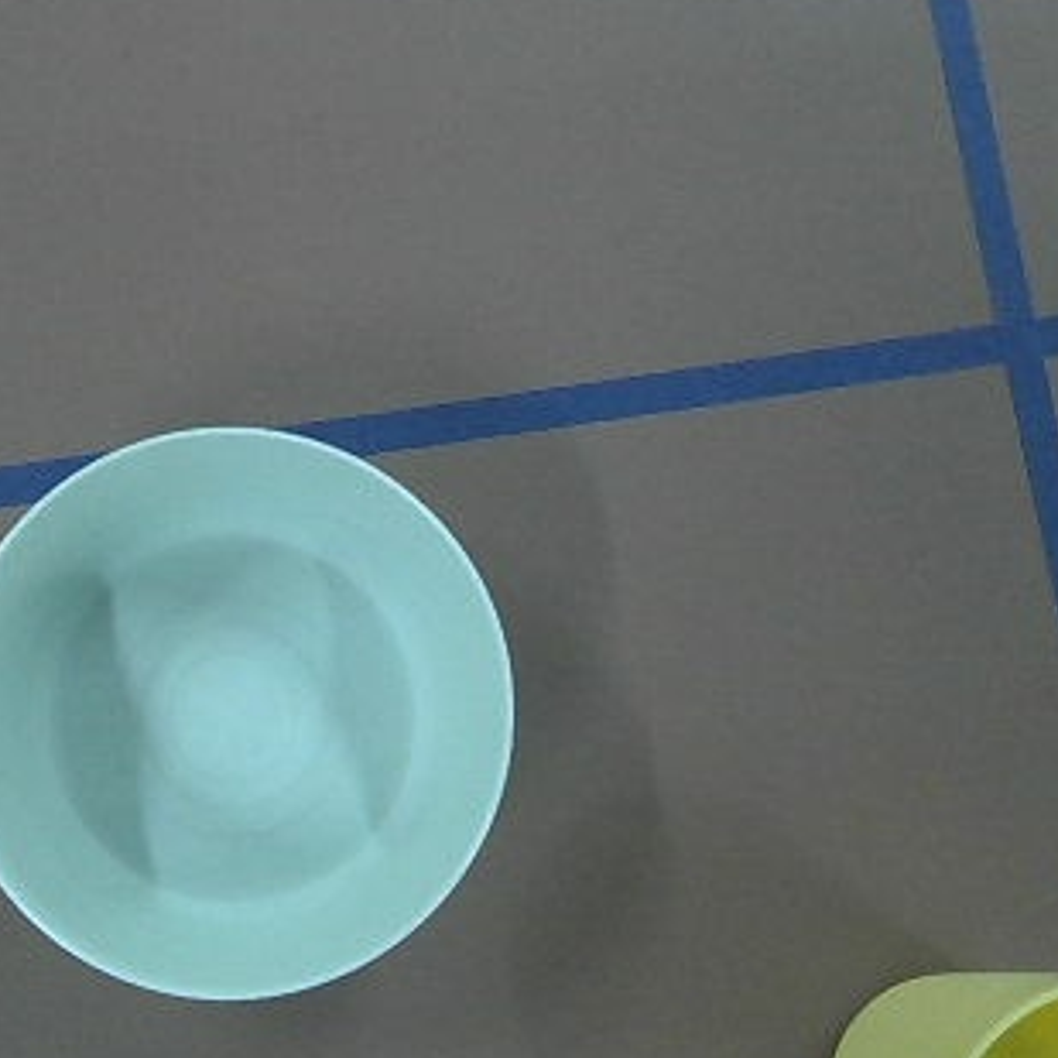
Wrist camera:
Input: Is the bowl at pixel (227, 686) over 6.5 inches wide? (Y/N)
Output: N.
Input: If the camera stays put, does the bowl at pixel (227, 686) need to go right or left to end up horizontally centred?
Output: Right.
